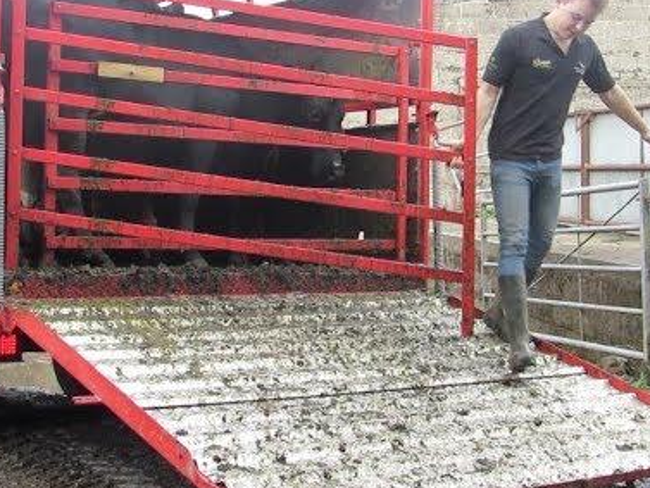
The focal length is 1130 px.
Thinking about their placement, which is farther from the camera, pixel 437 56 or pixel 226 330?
pixel 437 56

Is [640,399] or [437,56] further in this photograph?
[437,56]

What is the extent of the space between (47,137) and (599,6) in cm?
272

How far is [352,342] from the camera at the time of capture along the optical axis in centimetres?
542

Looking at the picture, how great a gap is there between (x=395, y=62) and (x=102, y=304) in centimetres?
232

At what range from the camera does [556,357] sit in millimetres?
5542

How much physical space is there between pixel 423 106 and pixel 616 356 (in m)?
2.96

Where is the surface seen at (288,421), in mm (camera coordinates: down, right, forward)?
(683, -139, 4384)

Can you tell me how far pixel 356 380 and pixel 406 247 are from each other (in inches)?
72.8

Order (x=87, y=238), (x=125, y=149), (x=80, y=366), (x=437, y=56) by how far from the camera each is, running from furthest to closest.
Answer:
(x=437, y=56)
(x=125, y=149)
(x=87, y=238)
(x=80, y=366)

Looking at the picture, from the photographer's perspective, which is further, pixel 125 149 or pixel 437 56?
pixel 437 56

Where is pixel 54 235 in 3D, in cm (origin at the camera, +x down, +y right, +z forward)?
(-4, -129, 538)

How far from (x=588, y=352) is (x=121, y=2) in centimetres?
464

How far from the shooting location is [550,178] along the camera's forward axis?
5.59 m

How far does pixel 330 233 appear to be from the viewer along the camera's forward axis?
23.3 feet

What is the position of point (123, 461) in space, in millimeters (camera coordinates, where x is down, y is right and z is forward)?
(1172, -1090, 6168)

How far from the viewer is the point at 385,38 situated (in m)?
6.71

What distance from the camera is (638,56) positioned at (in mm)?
16193

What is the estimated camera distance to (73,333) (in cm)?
487

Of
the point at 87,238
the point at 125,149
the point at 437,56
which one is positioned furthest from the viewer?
the point at 437,56

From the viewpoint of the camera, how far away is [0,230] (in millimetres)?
5191

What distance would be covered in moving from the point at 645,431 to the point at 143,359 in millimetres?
2133

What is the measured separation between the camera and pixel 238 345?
5.13 meters
